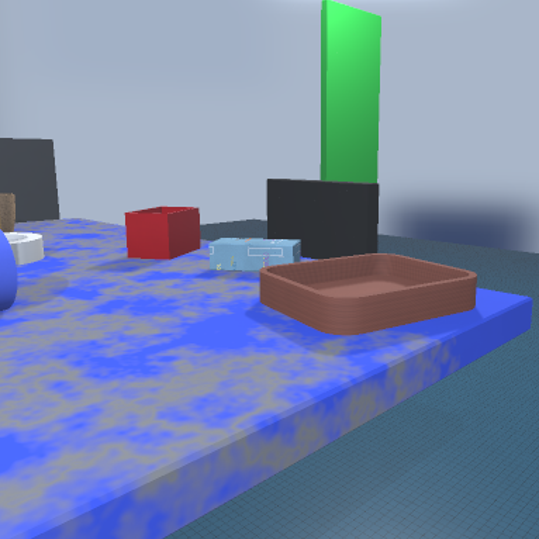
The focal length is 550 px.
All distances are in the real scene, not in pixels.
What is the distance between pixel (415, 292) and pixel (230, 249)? 24 cm
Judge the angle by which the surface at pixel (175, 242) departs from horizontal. 90 deg
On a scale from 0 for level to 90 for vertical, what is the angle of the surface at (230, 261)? 90 deg
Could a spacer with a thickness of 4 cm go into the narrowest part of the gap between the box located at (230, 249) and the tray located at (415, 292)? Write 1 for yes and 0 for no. 1
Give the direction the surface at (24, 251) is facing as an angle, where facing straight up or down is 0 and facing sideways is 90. 90 deg
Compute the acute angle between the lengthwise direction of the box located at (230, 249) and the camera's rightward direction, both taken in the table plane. 14 deg
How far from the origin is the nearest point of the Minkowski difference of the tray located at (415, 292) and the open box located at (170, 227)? 20 cm
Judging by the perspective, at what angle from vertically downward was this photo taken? 78 deg
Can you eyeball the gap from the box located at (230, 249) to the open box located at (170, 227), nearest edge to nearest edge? 6 cm
